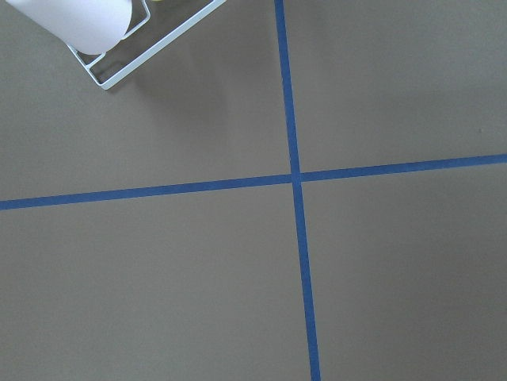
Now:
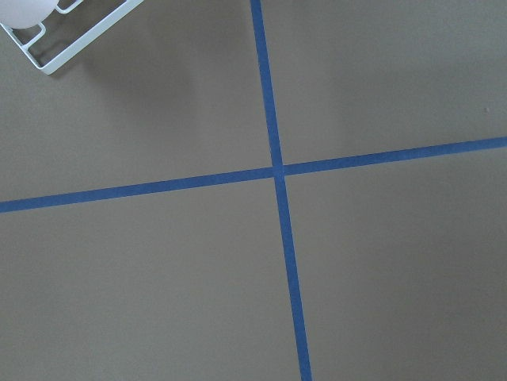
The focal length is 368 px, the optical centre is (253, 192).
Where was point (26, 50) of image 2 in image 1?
[88, 69]
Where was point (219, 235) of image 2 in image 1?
[243, 230]
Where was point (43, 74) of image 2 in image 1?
[101, 89]
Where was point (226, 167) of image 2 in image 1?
[252, 172]
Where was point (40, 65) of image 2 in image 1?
[100, 82]
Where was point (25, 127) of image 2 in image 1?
[84, 133]
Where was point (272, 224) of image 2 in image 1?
[289, 223]
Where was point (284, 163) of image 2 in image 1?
[301, 170]
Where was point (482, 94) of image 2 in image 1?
[478, 117]
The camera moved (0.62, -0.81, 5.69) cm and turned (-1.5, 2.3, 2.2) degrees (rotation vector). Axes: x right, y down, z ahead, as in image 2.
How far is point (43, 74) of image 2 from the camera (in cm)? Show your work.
Same point in image 1: (101, 89)
Lens distortion: small
Without the rotation = (101, 89) rotated by (1.5, -2.3, -2.2) degrees = (78, 83)
Parallax in x = 78 − 43 = 35 px
Pixels from centre = 78 − 253 = -175 px
Depth = (focal length × move right − pixels from centre × move ahead) ÷ parallax = (368 × 0.62 − (-175) × 5.69) ÷ 35 = (228.16 − (-995.75)) ÷ 35 = 1223.91 ÷ 35 = 35.0 cm
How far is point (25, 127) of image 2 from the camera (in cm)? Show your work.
Same point in image 1: (84, 133)
Lens distortion: small
Without the rotation = (84, 133) rotated by (1.5, -2.3, -2.2) degrees = (63, 129)
Parallax in x = 63 − 25 = 38 px
Pixels from centre = 63 − 253 = -190 px
Depth = (focal length × move right − pixels from centre × move ahead) ÷ parallax = (368 × 0.62 − (-190) × 5.69) ÷ 38 = (228.16 − (-1081.1)) ÷ 38 = 1309.26 ÷ 38 = 34.5 cm
